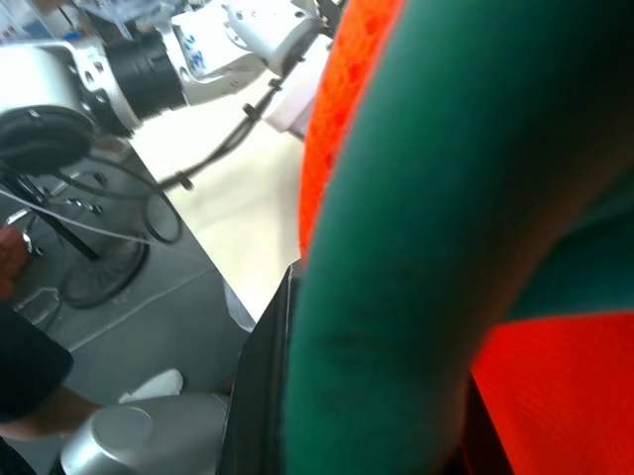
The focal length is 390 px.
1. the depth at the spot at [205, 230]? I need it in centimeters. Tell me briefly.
Relative to the camera, the spot at [205, 230] sits at a depth of 34.9 cm.
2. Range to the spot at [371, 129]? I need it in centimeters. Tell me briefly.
The camera is separated from the spot at [371, 129] by 5.5 cm.
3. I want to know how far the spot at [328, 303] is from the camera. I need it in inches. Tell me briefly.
From the lens, the spot at [328, 303] is about 2.4 in away.
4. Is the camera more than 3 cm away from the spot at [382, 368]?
Yep
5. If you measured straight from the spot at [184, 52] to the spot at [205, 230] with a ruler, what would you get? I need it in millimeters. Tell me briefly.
The straight-line distance between the spot at [184, 52] and the spot at [205, 230] is 147 mm.
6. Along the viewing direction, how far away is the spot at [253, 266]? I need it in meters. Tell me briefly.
The z-distance from the camera to the spot at [253, 266] is 0.303 m.
